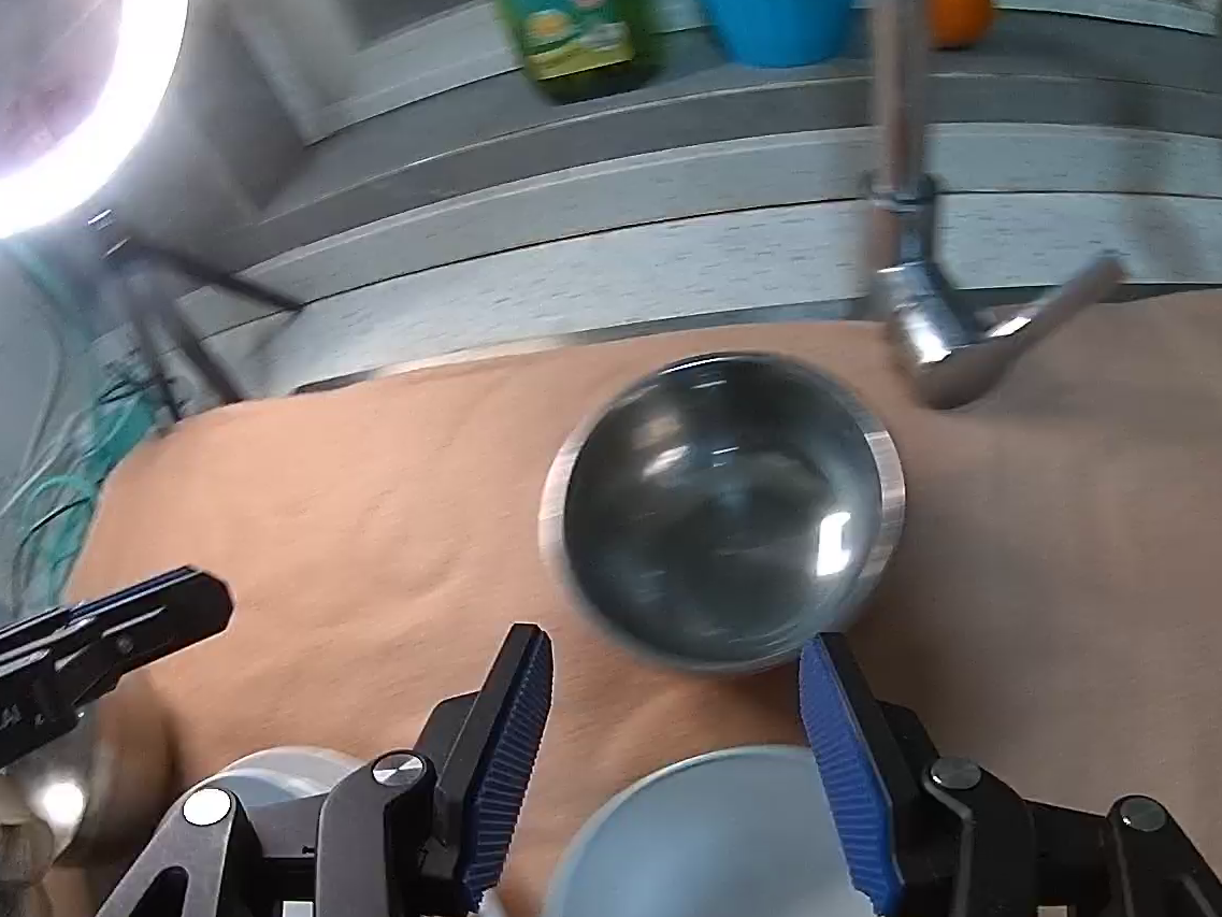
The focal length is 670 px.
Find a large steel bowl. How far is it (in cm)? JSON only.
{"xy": [722, 516], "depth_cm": 24.7}
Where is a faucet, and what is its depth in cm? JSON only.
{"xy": [955, 350], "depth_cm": 23.7}
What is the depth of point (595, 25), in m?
0.32
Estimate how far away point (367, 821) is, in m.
0.06
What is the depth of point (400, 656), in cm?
26.4
